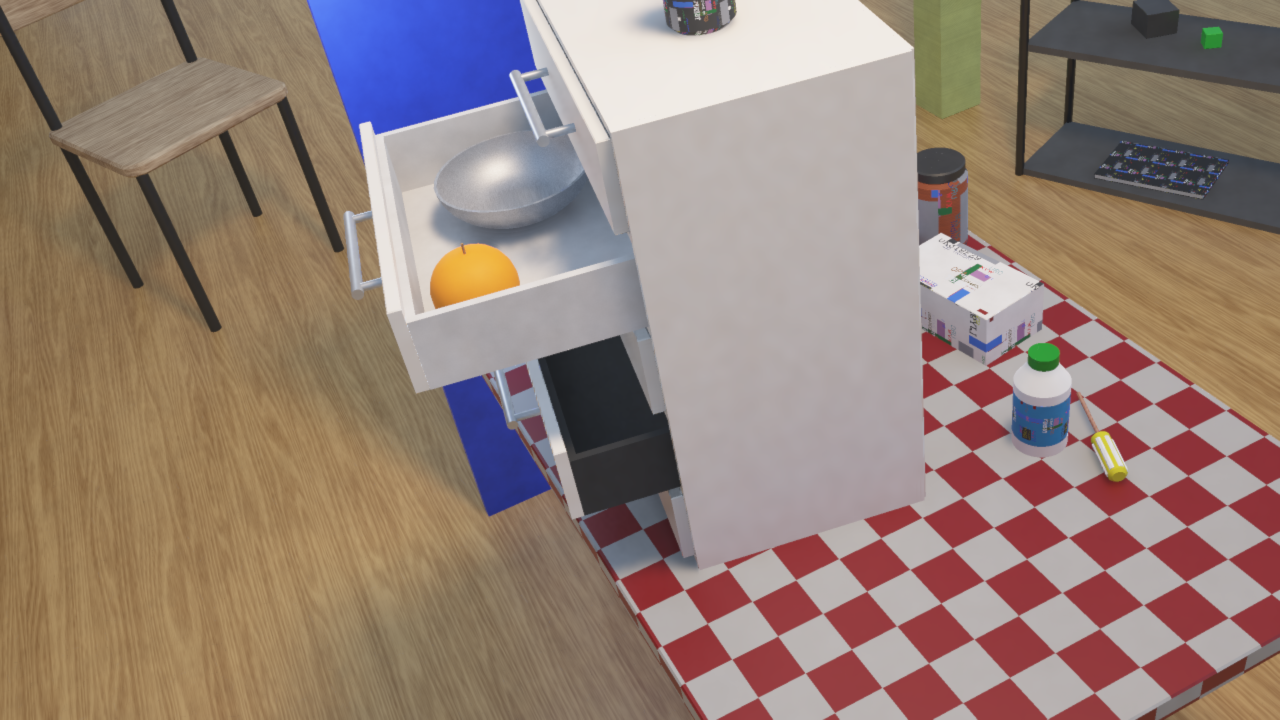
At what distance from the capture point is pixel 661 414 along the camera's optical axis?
122.5 centimetres

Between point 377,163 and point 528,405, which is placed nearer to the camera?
point 377,163

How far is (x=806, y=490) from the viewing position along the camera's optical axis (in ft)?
3.831

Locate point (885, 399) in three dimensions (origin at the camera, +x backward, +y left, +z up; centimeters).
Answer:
(-112.3, -23.1, -3.7)

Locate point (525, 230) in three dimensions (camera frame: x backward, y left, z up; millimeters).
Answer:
(-1177, 113, 128)

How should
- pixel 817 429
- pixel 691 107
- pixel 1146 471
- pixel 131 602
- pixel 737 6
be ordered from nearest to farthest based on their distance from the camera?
1. pixel 691 107
2. pixel 737 6
3. pixel 817 429
4. pixel 1146 471
5. pixel 131 602

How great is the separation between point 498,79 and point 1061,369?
0.964 m

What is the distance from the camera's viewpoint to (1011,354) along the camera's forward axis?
1.371 meters

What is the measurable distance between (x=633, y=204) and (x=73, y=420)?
217.7 centimetres

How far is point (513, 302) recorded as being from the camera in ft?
3.204

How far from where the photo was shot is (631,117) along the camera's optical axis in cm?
90.9

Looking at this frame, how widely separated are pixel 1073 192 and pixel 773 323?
1.938 metres

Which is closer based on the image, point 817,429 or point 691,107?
point 691,107

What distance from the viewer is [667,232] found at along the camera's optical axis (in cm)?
95.7

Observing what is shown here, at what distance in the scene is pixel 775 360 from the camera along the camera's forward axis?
3.485 ft

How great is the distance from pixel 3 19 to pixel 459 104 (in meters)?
1.494

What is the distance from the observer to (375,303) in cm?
285.5
